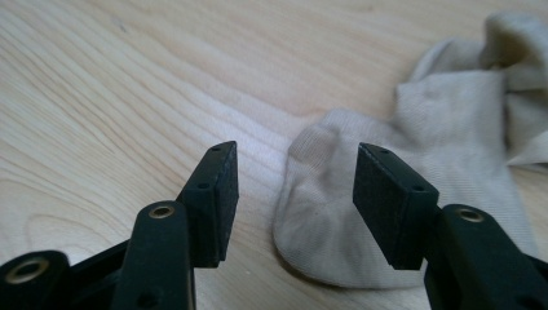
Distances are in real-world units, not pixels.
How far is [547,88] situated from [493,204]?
4.9 cm

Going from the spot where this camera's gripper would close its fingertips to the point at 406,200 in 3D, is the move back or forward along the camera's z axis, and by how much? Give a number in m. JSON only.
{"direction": "back", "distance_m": 0.043}

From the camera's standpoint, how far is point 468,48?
155 millimetres

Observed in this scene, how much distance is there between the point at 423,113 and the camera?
0.115 metres

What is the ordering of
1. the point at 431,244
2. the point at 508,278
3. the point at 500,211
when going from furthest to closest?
the point at 500,211 > the point at 431,244 > the point at 508,278

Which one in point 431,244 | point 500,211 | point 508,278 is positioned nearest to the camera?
point 508,278

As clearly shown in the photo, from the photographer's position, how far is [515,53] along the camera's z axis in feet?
0.385

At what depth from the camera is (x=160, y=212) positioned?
6.8 cm

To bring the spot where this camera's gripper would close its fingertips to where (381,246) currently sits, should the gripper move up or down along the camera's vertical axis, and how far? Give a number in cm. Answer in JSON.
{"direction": "down", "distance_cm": 2.0}

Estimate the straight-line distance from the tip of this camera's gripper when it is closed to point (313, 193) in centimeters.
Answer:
2.5

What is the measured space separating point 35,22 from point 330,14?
192 millimetres

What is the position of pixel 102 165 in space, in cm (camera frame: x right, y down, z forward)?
(-8.3, 0.6, 13.6)

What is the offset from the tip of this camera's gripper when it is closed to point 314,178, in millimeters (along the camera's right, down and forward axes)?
(11, 5, 23)

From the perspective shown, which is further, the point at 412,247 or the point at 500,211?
the point at 500,211

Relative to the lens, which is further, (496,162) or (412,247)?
(496,162)

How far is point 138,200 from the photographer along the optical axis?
129mm

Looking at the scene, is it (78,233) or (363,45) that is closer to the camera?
(78,233)

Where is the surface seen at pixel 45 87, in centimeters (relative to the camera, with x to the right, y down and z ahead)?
(-12.8, -3.8, 15.7)

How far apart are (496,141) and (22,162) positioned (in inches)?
8.67

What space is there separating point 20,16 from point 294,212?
0.216 metres

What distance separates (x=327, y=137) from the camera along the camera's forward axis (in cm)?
14.2

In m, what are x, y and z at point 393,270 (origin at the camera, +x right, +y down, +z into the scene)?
(0.048, 0.047, 0.112)

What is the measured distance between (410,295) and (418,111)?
7.4 centimetres

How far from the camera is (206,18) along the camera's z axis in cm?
18.5

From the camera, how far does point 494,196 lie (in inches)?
4.71

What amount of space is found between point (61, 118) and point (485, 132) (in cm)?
20.5

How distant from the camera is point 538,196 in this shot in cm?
13.5
